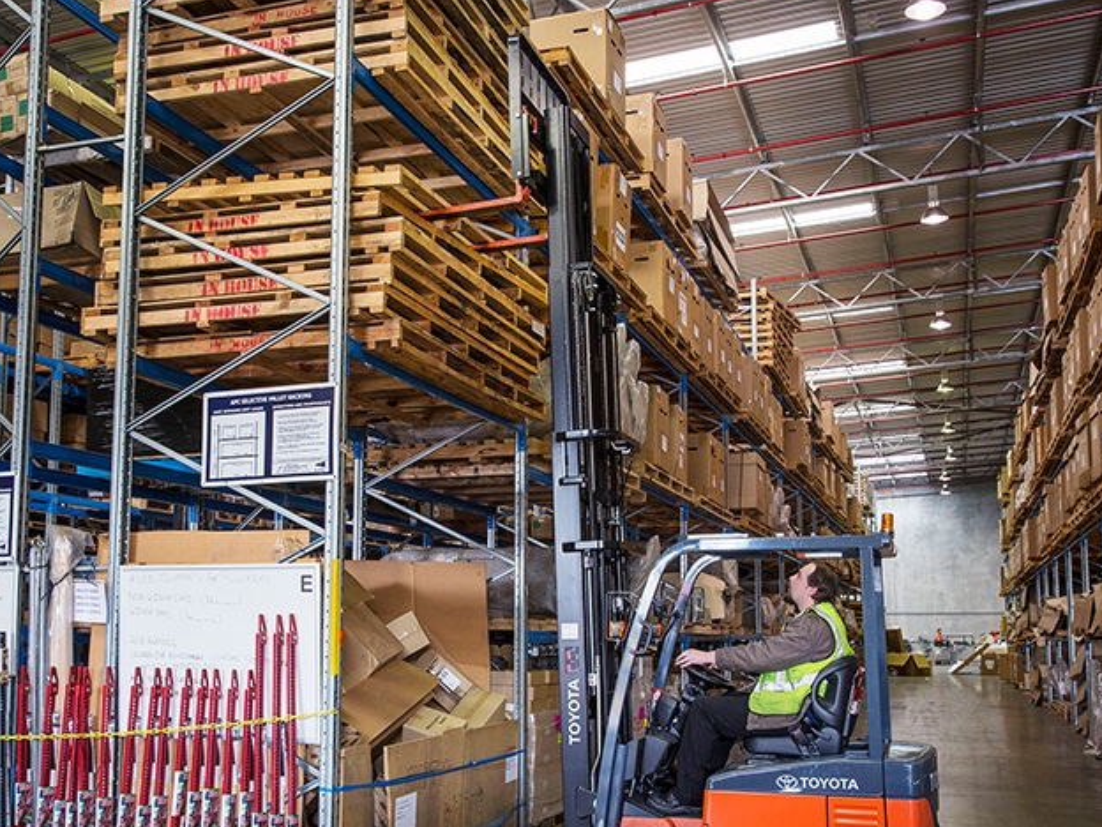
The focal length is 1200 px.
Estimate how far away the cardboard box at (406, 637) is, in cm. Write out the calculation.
Edge pixels: (398, 616), (419, 652)
Actual size ~ 24.5 cm
Size in the image = sqrt((419 - 398)**2 + (652 - 616)**2) = 42 px
Depth = focal length * actual size / size in the image = 1200 * 24.5 / 42 = 700.0 cm
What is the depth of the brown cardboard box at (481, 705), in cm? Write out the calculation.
Edge pixels: (450, 711), (504, 711)
Actual size ~ 33.1 cm
Size in the image = 504 - 450 = 54 px
Depth = focal length * actual size / size in the image = 1200 * 33.1 / 54 = 735.6 cm
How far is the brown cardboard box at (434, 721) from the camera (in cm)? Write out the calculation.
Edge pixels: (401, 730), (466, 720)
Actual size ~ 36.4 cm
Size in the image = sqrt((466 - 401)**2 + (730 - 720)**2) = 66 px
Depth = focal length * actual size / size in the image = 1200 * 36.4 / 66 = 661.8 cm
